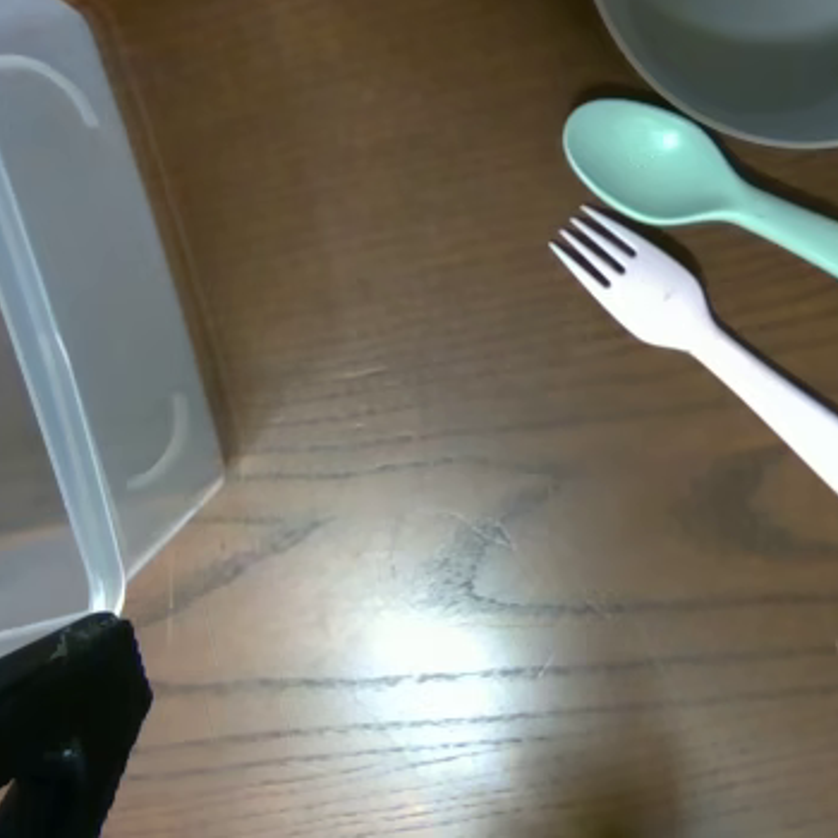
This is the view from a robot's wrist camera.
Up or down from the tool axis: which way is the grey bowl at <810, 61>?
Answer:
up
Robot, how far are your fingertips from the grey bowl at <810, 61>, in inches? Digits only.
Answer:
8.7
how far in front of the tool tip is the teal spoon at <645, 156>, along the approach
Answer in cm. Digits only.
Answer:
17.4
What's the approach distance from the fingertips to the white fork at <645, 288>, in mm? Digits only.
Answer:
167
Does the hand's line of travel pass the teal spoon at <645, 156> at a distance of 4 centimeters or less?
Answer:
no
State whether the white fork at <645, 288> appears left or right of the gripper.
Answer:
right
